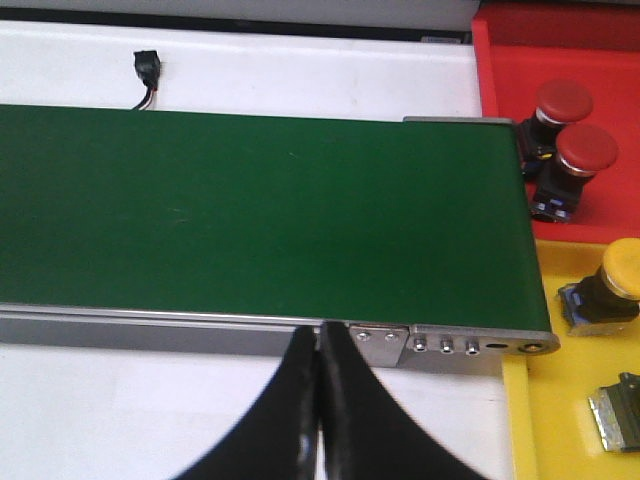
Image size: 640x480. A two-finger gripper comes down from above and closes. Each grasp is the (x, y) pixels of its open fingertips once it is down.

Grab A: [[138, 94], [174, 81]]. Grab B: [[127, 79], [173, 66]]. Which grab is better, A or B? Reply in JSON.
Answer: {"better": "B", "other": "slips"}

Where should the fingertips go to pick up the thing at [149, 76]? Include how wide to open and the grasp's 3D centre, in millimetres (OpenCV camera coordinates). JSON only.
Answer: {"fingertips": [[126, 75], [171, 72]], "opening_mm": 42, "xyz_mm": [-158, -144, 464]}

